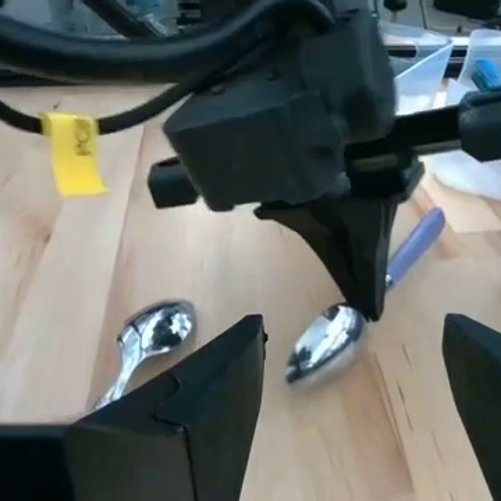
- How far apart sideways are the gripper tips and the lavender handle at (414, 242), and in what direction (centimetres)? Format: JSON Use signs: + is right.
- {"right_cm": 5.0}
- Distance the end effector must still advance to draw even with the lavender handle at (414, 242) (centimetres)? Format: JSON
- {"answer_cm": 17.4}
